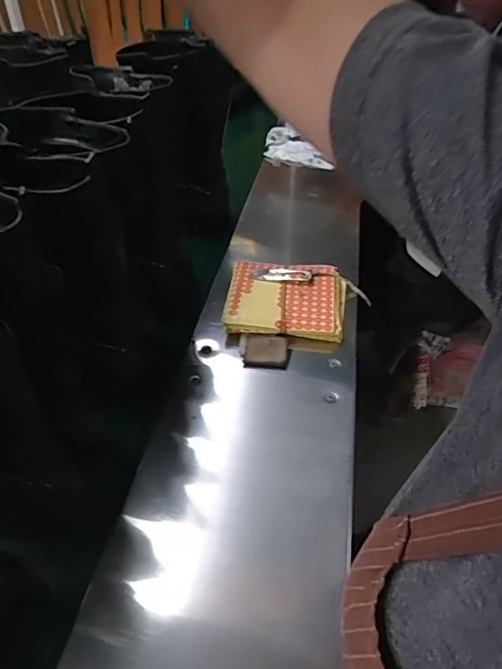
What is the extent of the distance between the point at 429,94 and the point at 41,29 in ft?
6.279

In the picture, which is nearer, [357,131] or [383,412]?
[357,131]

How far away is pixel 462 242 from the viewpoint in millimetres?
234

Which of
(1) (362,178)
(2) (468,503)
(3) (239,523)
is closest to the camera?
(2) (468,503)

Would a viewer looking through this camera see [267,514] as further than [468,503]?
Yes

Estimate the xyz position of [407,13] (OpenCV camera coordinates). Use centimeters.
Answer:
(7.6, -15.7, 23.4)

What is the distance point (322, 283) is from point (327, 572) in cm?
51.3

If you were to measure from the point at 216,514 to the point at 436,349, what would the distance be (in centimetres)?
79.4

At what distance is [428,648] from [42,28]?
80.66 inches

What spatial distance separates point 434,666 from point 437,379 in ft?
4.087

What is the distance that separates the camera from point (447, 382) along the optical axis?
1.396m

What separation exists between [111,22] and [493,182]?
168.1cm

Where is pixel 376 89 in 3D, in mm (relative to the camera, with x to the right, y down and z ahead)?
(60, -117, 229)

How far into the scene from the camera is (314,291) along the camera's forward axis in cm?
76.7

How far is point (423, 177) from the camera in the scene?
0.750ft

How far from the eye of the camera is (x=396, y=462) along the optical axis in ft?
4.581

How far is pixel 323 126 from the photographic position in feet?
0.862

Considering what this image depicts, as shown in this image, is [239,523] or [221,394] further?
[221,394]

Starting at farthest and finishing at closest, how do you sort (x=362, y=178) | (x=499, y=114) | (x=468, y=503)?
1. (x=362, y=178)
2. (x=468, y=503)
3. (x=499, y=114)

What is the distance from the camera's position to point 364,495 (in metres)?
1.340

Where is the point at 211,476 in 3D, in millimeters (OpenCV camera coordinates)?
(-77, 272, 920)

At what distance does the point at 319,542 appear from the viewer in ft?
2.852

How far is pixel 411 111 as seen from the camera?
0.225m
